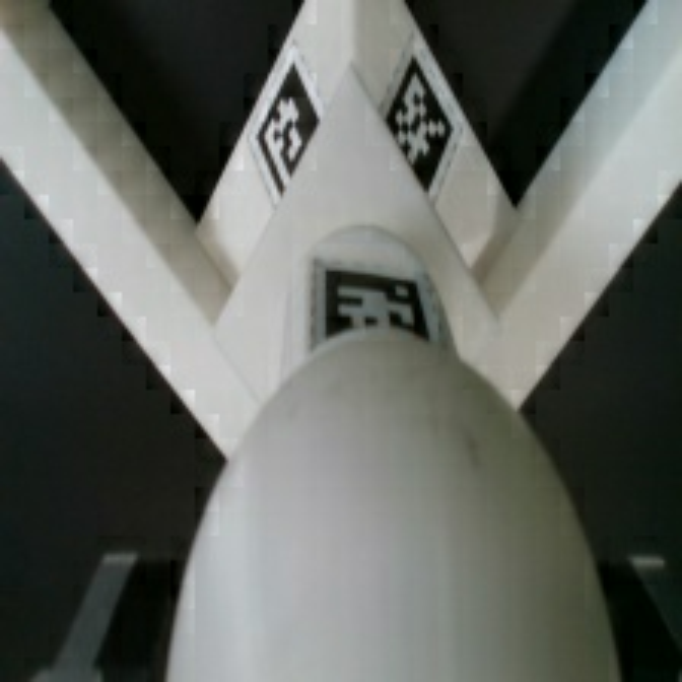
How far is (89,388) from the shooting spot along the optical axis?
0.20 m

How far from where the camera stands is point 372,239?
108 millimetres

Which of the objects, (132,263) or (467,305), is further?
(132,263)

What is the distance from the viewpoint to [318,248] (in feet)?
0.35

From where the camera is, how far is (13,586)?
23.0cm

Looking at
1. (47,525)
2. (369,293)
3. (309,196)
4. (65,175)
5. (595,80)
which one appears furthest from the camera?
(47,525)

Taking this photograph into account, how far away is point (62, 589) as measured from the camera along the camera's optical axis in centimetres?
23.0

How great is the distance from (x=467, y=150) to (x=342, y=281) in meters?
0.09

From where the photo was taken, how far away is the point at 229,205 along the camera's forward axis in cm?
17.5

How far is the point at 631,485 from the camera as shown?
21.6 cm

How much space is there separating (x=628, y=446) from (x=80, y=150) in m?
0.22

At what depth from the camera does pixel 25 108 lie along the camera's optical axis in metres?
0.15

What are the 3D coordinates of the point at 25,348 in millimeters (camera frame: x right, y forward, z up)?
(-134, 201, -3)

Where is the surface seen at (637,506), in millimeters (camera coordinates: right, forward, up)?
(132, 218, -44)

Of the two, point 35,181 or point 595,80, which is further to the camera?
point 595,80

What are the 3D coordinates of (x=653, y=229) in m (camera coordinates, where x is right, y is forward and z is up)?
(0.120, 0.188, 0.023)

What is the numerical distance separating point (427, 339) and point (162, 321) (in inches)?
4.51

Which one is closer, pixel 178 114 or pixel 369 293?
pixel 369 293

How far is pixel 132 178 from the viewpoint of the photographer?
0.16 meters

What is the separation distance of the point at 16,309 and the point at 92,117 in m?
0.07

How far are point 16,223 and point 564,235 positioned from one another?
7.98 inches

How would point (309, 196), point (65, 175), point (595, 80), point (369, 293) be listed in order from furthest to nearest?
point (595, 80), point (65, 175), point (309, 196), point (369, 293)

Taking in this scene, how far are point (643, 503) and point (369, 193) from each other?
0.17m
